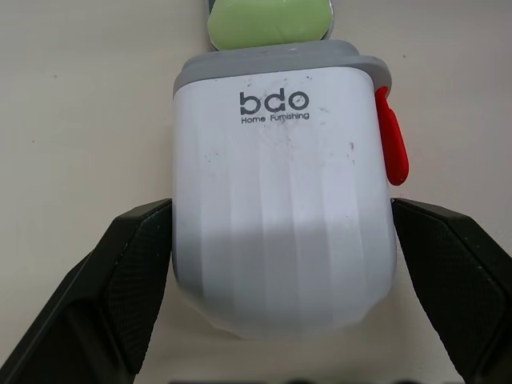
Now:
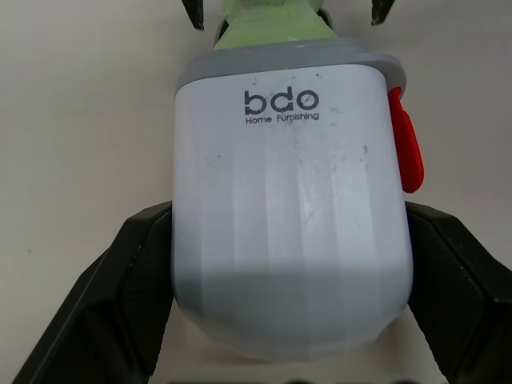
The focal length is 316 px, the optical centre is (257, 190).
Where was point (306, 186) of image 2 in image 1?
moved
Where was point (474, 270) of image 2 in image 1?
on the gripper
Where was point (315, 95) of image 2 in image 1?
moved
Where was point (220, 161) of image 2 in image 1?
moved
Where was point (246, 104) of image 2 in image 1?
moved
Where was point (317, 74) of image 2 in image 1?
moved
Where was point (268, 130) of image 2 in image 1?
moved
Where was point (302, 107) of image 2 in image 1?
moved
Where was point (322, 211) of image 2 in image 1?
moved
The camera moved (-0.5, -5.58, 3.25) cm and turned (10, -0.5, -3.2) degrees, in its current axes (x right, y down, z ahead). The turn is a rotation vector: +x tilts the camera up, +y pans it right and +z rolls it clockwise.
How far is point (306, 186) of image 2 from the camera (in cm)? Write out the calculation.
Match in image 1: it moved, so can't triangulate
Estimated depth ≈ 7.4 cm
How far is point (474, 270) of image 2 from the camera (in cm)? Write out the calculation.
Match in image 1: it moves with the camera, so can't triangulate
Estimated depth ≈ 6.1 cm
